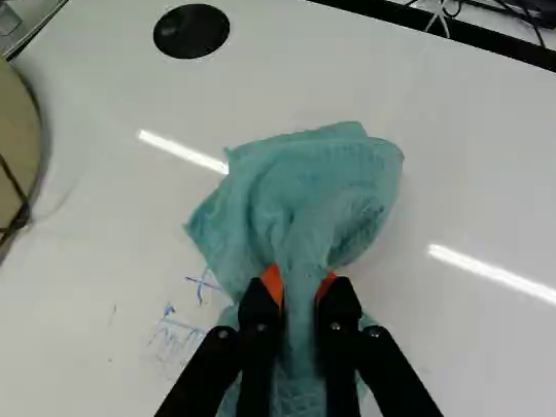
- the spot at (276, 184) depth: 16.0cm.
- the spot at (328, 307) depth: 11.0cm.
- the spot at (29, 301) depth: 21.3cm.
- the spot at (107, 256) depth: 22.2cm.
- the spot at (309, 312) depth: 11.4cm.
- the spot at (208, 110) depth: 27.1cm.
